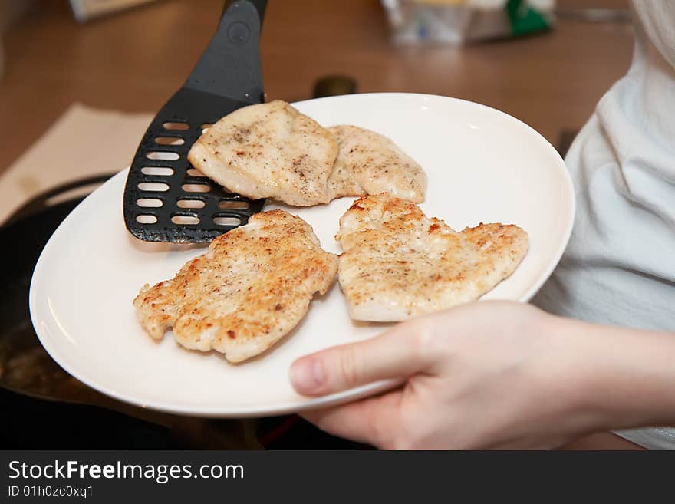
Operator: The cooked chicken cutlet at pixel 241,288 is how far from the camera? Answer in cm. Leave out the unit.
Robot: 50.4
